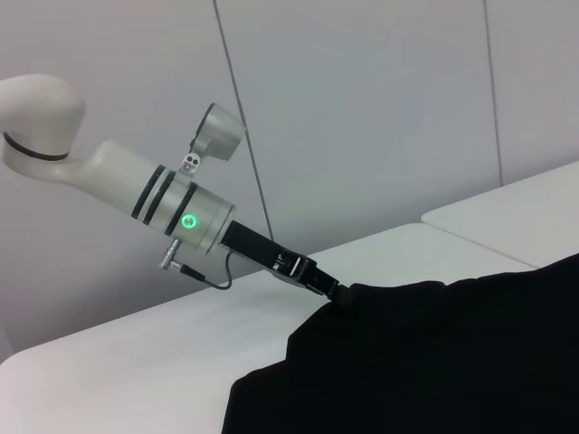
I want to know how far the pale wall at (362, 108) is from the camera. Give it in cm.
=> 81.2
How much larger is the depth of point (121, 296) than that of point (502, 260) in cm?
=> 16.5
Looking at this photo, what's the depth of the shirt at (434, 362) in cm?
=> 46.5
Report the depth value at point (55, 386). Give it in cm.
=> 58.0
